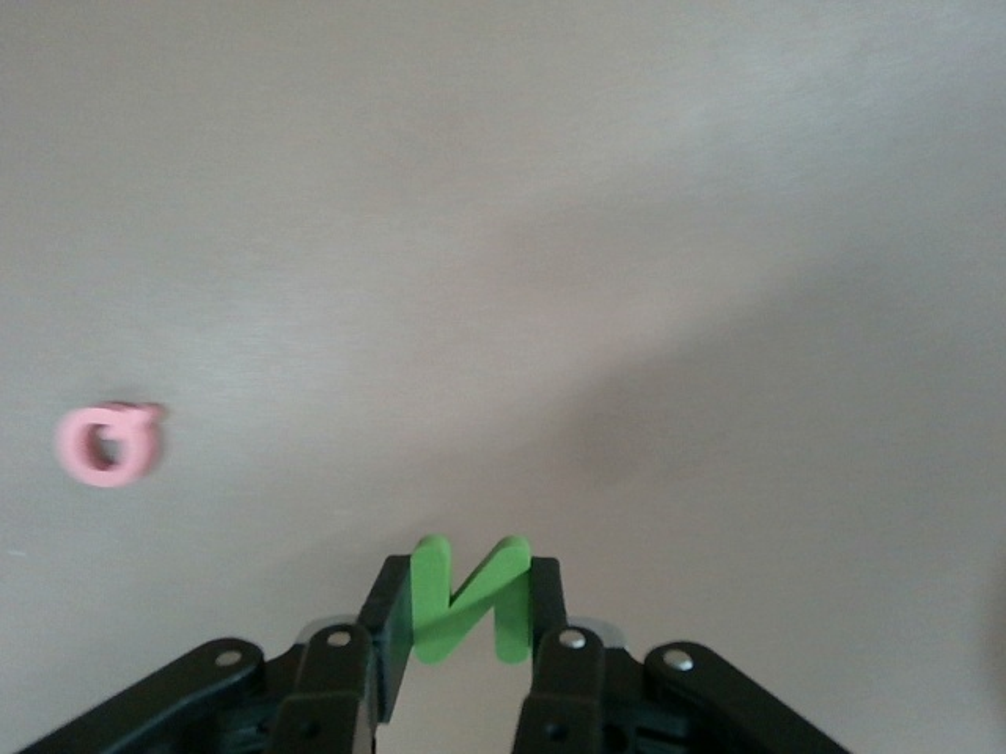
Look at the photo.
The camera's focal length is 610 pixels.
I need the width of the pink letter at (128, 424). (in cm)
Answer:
3.7 centimetres or so.
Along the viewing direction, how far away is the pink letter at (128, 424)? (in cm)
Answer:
Roughly 23.0 centimetres.
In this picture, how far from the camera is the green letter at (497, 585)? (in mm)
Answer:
Approximately 151 millimetres.
